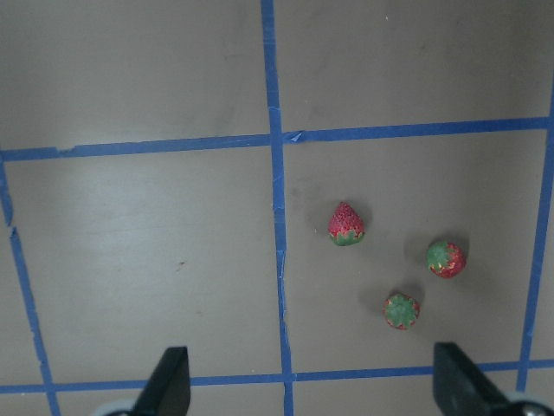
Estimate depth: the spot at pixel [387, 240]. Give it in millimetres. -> 367 mm
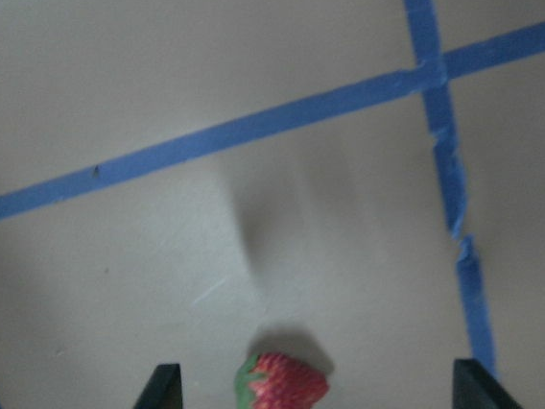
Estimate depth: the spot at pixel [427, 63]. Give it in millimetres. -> 160 mm
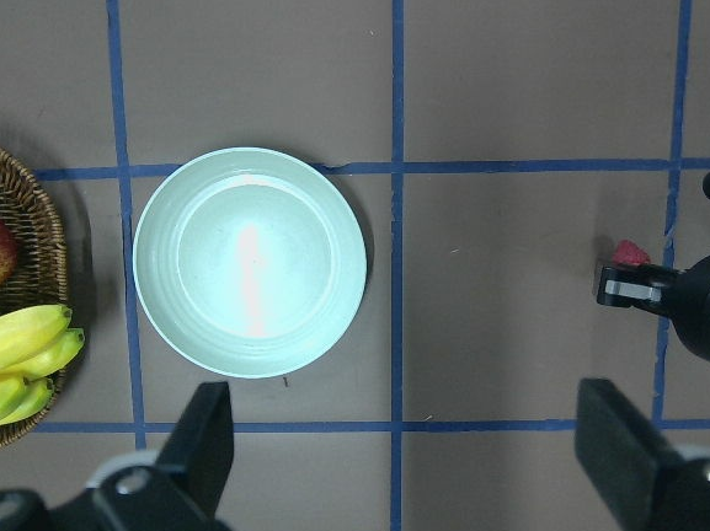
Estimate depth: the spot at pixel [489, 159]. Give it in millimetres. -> 491 mm
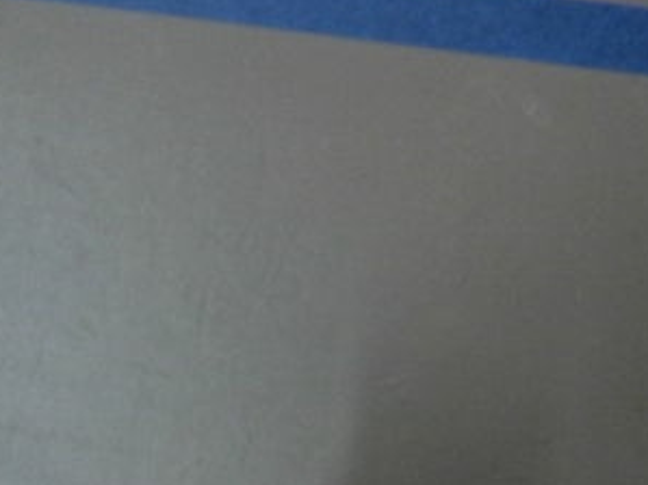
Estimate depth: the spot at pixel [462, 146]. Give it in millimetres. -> 157 mm
